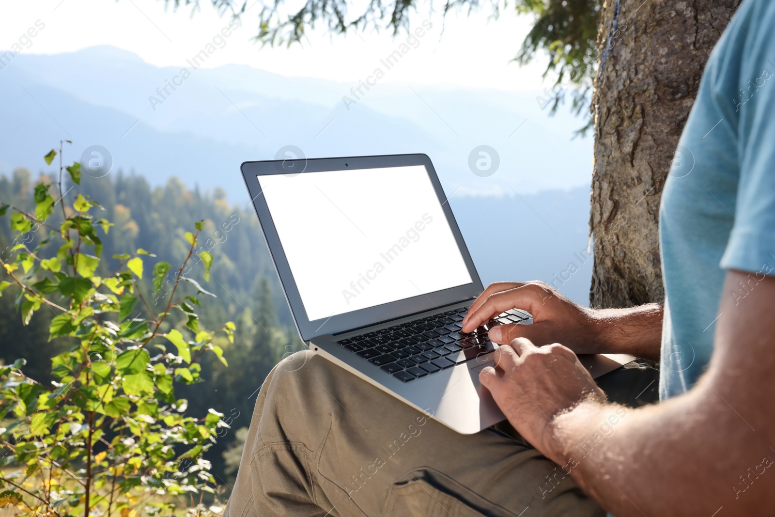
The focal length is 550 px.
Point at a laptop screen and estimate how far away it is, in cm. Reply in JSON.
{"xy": [363, 236], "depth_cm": 65.5}
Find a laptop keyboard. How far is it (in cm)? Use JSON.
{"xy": [426, 342], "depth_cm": 57.0}
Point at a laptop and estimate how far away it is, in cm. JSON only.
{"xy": [384, 278], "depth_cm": 64.9}
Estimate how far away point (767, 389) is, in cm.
26.6
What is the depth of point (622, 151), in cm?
71.5
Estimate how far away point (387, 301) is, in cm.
64.5
